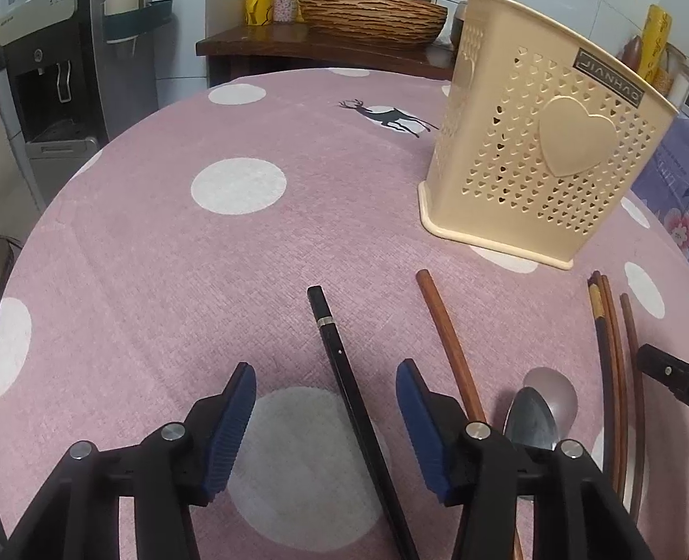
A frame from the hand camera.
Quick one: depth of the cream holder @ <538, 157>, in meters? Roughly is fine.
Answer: ~0.16 m
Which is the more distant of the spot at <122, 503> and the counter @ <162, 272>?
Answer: The counter @ <162, 272>
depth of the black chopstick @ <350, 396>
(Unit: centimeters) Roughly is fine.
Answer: ~14 cm
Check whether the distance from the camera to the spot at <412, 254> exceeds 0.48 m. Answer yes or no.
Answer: No
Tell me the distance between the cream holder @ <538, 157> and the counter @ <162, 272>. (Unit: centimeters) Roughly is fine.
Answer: ~22 cm
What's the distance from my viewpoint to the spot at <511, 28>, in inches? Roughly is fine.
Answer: ~4 in
